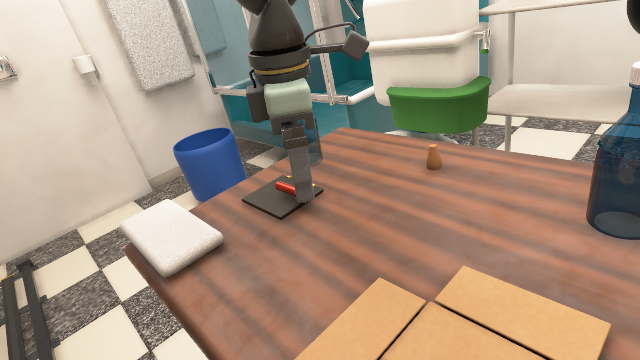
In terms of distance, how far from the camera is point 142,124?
2627 mm

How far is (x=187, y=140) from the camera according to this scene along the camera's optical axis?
2.446 meters

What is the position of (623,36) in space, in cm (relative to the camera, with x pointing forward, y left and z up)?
(206.3, -175.1, 82.8)

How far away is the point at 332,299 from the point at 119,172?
259.2 centimetres

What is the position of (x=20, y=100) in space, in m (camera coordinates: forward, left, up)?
(2.105, 1.763, 0.468)

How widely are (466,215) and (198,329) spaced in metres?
0.363

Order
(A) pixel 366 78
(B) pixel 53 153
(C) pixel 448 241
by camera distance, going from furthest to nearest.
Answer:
(A) pixel 366 78
(B) pixel 53 153
(C) pixel 448 241

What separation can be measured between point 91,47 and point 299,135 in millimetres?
2569

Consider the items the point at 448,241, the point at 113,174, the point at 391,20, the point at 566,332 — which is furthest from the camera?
the point at 113,174

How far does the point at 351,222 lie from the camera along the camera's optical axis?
521mm

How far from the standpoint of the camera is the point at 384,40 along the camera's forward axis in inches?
49.91

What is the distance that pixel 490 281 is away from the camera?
363 millimetres

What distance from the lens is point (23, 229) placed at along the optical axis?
7.357 feet

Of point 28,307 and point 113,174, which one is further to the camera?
point 113,174

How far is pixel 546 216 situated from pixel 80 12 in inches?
108.89

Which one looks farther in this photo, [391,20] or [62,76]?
[62,76]

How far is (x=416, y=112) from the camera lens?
1209 mm

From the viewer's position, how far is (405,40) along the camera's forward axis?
119.4cm

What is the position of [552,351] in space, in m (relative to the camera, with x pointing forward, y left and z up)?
(0.289, -0.188, -0.139)

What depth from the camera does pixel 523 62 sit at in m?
2.500

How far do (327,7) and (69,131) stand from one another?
2.511m

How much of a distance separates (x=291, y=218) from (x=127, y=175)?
7.971 ft

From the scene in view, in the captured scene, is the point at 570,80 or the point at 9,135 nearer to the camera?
the point at 9,135
